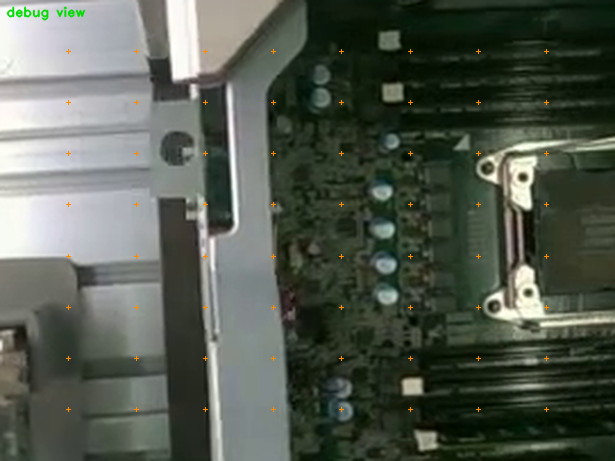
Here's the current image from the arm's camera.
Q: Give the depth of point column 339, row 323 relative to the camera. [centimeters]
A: Approx. 36.3 centimeters.
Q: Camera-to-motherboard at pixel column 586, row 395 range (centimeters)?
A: Approx. 37.5 centimeters.
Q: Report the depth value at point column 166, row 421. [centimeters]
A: Approx. 37.4 centimeters.
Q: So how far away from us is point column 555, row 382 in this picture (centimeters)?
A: Approx. 37.3 centimeters.
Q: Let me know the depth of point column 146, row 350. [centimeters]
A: Approx. 37.3 centimeters.
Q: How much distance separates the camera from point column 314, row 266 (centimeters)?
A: Approx. 36.2 centimeters.
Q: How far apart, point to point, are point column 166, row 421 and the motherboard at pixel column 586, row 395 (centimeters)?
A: Approx. 17.4 centimeters.
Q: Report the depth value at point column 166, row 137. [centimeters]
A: Approx. 22.4 centimeters.
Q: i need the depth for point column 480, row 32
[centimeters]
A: Approx. 37.0 centimeters.
